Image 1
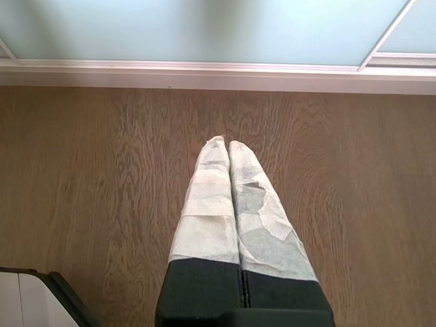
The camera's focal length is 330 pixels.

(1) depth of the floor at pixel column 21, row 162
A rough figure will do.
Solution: ~74 cm
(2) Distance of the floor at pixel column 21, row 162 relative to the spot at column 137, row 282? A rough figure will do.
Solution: ~39 cm
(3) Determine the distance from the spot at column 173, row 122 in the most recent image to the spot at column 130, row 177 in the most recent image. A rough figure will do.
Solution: ~17 cm
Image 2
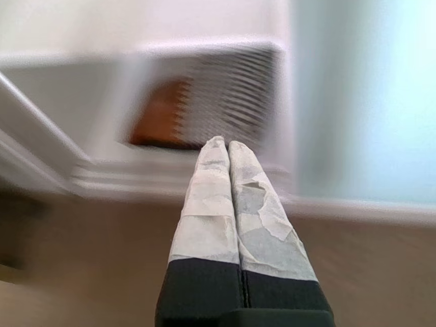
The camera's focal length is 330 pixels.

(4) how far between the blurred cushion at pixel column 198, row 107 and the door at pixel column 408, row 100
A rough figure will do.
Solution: ~55 cm
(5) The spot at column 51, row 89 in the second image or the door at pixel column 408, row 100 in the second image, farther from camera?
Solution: The spot at column 51, row 89 in the second image
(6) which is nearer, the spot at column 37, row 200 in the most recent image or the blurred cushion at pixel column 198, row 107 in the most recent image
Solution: The blurred cushion at pixel column 198, row 107 in the most recent image
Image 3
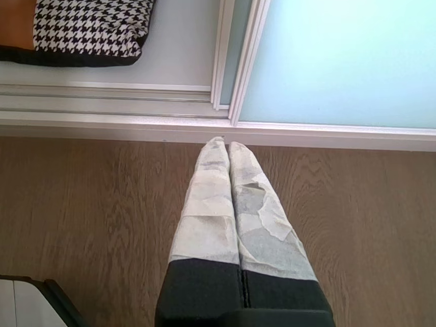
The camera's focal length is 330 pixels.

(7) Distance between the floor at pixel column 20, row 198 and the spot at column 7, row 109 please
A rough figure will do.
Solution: ~20 cm
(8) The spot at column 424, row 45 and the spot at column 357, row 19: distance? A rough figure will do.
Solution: ~13 cm
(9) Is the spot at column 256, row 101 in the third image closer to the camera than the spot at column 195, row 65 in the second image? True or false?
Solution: True
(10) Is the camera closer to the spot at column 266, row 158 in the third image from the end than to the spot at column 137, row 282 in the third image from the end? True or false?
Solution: False
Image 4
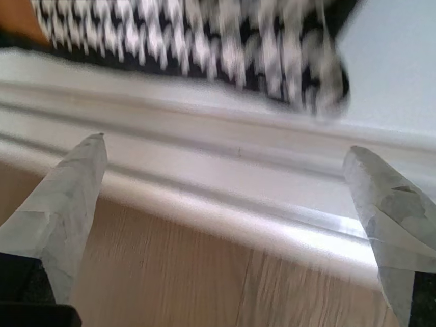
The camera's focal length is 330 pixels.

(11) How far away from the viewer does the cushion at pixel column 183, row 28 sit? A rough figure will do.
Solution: ~19 cm
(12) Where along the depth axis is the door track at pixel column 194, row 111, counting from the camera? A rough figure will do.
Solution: ~31 cm
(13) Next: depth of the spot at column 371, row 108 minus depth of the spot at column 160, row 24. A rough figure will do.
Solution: ~5 cm
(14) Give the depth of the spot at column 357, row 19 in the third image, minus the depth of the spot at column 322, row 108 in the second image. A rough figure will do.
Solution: -10 cm
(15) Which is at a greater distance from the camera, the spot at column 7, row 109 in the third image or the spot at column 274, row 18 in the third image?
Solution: The spot at column 7, row 109 in the third image
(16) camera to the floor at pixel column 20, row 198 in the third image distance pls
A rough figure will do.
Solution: ~71 cm
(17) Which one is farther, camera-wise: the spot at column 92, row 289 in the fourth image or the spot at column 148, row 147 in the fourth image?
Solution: The spot at column 92, row 289 in the fourth image
